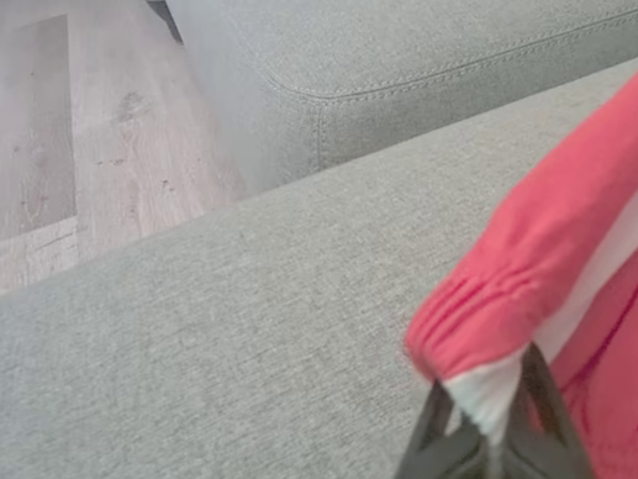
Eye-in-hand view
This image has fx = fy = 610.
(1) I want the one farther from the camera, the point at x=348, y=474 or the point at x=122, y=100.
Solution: the point at x=122, y=100
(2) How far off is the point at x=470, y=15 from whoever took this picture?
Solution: about 46.5 cm
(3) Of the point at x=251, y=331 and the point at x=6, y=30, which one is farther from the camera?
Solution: the point at x=6, y=30
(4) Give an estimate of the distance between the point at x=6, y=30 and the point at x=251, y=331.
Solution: about 209.5 cm
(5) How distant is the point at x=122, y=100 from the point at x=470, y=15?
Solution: about 109.2 cm
